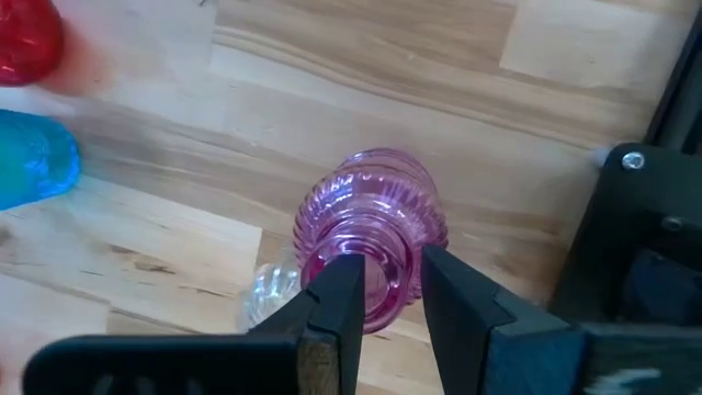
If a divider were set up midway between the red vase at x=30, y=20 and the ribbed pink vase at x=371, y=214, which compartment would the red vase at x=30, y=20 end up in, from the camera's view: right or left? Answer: Left
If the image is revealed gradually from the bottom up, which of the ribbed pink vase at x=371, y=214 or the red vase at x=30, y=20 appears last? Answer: The red vase
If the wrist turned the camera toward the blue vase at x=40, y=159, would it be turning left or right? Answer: Left
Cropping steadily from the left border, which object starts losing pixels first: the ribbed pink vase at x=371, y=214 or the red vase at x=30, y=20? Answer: The red vase
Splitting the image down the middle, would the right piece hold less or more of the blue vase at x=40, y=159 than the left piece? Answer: Less
